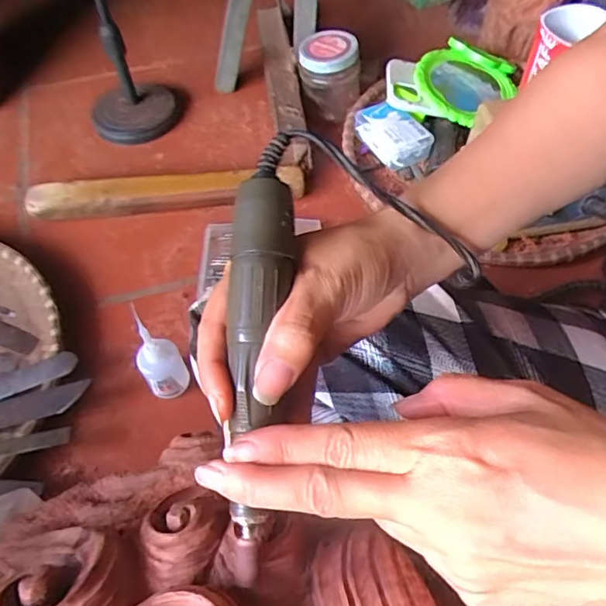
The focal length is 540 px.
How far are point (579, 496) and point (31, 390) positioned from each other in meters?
0.440

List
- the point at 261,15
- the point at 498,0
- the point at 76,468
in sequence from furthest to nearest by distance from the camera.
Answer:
the point at 261,15, the point at 498,0, the point at 76,468

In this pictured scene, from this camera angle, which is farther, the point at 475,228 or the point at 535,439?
the point at 475,228

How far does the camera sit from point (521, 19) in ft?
2.234

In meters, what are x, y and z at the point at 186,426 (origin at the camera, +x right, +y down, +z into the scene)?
(-0.103, 0.109, 0.481)

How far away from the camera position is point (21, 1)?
0.735 m

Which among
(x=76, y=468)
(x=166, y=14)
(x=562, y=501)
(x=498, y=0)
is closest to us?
(x=562, y=501)

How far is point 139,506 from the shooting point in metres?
0.262

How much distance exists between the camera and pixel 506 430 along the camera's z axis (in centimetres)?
19.1

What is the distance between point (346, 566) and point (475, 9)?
2.639 ft

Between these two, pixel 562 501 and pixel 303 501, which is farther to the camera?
pixel 303 501

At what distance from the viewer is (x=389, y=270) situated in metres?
0.257

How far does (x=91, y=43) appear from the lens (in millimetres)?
751

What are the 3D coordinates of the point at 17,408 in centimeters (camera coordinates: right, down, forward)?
(-24.4, 9.0, 46.4)

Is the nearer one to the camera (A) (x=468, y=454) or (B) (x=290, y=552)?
(A) (x=468, y=454)

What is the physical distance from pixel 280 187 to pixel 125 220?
409 millimetres

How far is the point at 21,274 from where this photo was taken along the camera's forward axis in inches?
21.39

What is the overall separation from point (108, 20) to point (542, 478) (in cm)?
59.4

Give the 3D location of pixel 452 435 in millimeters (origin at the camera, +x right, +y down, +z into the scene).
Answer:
(53, 47, 193)

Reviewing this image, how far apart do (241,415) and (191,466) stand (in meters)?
0.072

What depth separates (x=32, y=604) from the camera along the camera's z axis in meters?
0.209

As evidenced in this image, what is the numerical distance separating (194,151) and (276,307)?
47.8 cm

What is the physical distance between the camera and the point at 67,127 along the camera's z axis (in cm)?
69.0
